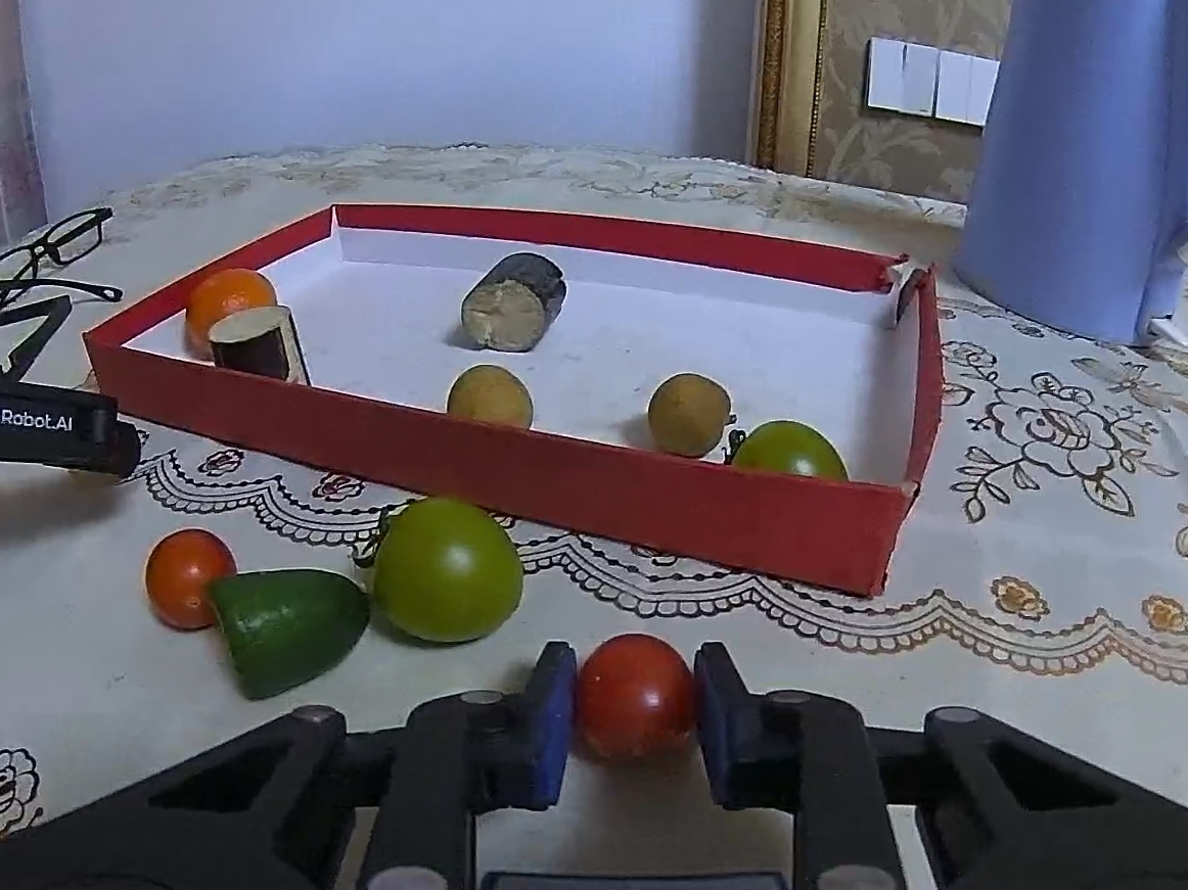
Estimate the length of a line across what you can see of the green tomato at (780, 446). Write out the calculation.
True size ≈ 2.6 cm
Endpoints: (743, 442), (839, 454)
Apparent size = sqrt((839 - 743)^2 + (454 - 442)^2) = 97 px
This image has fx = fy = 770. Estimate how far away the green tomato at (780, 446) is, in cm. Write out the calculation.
Depth = focal length * true size / apparent size = 770 * 2.6 / 97 = 20.6 cm
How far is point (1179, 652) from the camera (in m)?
0.174
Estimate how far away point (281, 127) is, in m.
0.948
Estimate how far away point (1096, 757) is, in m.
0.147
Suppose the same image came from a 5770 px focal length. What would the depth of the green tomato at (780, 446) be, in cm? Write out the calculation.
Depth = focal length * true size / apparent size = 5770 * 2.6 / 97 = 154.7 cm
